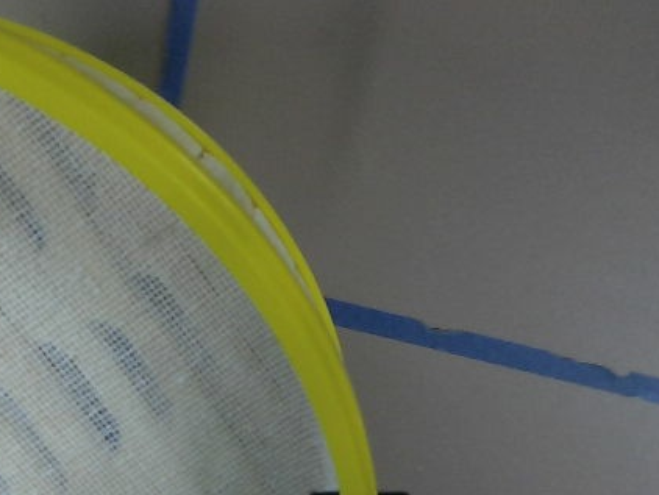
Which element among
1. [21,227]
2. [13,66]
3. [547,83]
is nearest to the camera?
[13,66]

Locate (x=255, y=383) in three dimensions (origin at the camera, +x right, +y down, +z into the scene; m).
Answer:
(-0.016, 0.029, 0.154)

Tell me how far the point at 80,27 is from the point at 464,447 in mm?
211

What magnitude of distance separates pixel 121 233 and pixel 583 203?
0.174 meters

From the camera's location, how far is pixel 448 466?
0.935 ft

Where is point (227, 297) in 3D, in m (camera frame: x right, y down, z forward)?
(-0.021, 0.010, 0.150)

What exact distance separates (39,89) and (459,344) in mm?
197

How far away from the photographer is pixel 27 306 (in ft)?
0.489

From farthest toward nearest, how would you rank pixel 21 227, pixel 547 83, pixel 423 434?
pixel 423 434
pixel 547 83
pixel 21 227

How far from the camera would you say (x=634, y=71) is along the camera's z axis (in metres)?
0.247

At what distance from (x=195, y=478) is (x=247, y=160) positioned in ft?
0.427

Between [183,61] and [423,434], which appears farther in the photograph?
[423,434]

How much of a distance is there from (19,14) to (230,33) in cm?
7.4

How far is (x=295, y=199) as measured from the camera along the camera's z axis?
26.3 cm

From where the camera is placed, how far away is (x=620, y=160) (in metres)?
0.254

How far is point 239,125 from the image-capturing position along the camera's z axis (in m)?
0.257

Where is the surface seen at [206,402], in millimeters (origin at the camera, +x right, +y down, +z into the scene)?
(-27, 34, 155)

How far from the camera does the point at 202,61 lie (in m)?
0.252

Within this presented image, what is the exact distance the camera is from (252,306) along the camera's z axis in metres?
0.149

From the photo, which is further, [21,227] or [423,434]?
[423,434]

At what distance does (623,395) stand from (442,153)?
0.381 ft

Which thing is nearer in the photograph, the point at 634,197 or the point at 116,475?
the point at 116,475

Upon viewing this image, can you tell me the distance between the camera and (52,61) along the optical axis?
0.363 ft
